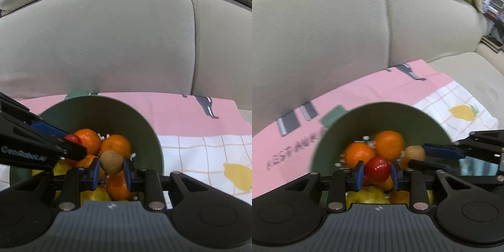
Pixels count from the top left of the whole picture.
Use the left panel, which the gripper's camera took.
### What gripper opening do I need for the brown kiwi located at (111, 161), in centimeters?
2.2

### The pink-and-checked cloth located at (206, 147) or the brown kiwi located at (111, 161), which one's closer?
brown kiwi

